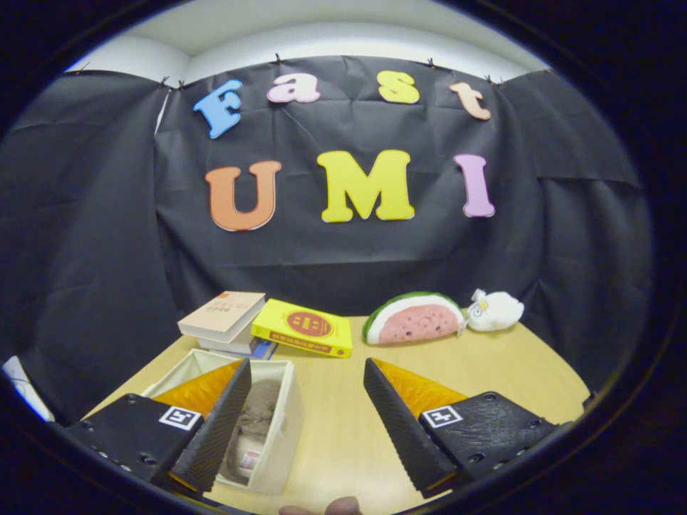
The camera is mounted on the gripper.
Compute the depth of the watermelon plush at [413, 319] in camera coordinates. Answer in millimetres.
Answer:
~568mm
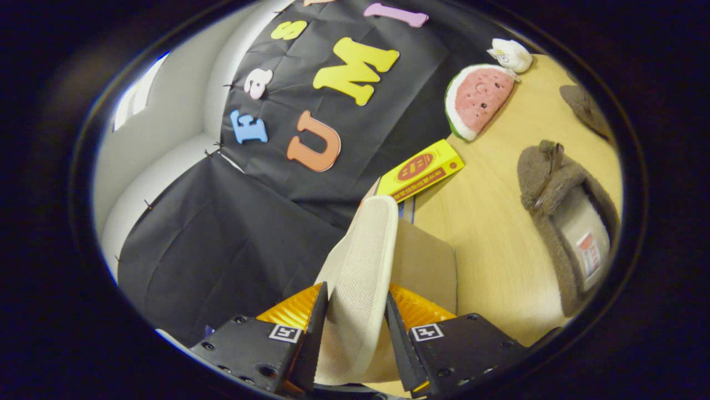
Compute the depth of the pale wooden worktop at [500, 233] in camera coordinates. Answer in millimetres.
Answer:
~203mm
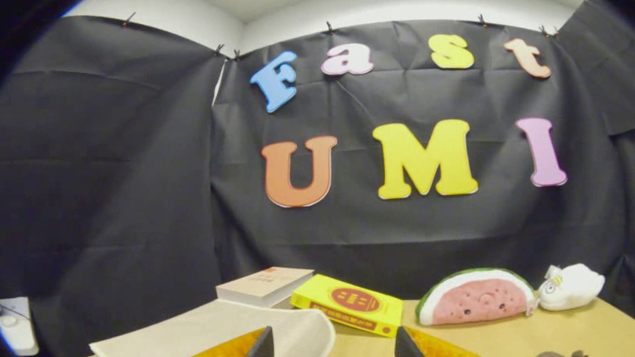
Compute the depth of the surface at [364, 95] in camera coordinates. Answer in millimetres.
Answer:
~934mm
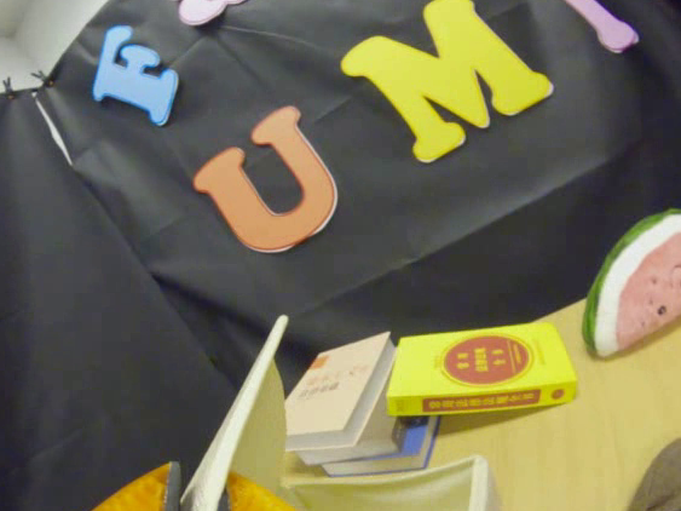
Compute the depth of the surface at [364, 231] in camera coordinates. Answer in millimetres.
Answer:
~813mm
